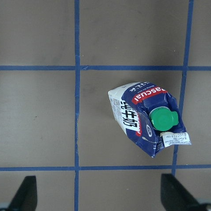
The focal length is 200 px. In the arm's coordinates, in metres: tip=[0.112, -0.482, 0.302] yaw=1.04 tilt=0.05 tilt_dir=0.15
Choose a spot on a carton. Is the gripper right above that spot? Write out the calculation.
Carton: pixel (145, 116)
Where the gripper would land: (83, 111)
Error right in the picture ~ 0.078 m
Error up in the picture ~ 0.023 m, after correcting for the viewing angle (in raw pixels, the point is below the landing spot)
Picture right, in the arm's axes = (cos(yaw), sin(yaw)) = (cos(1.04), sin(1.04)) = (0.506, 0.862)
Picture up, in the arm's axes = (-sin(yaw), cos(yaw)) = (-0.862, 0.506)
Move = error right * picture right + error up * picture up = 0.078 * (0.506, 0.862) + 0.023 * (-0.862, 0.506) = (0.020, 0.079) m
Target = tip + move = (0.112, -0.482) + (0.020, 0.079) = (0.132, -0.403) m
Distance to move = sqrt(0.020**2 + 0.079**2) = 0.081 m
Lined up (within 0.02 m)? 0.081 >= 0.02, so no
